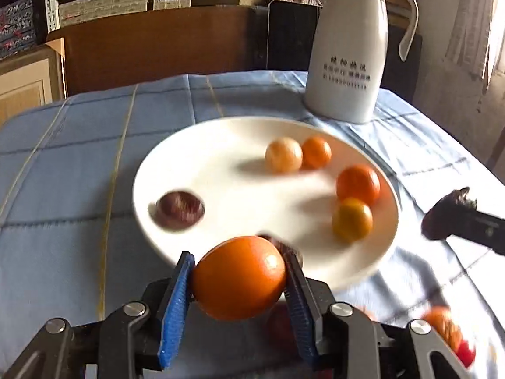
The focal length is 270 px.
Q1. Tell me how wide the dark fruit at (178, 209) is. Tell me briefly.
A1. Maybe 0.042 m.

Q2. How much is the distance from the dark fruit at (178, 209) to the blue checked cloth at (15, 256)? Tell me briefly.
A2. Somewhere around 0.181 m.

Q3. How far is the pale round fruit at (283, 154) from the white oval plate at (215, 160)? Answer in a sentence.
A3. They're about 0.080 m apart.

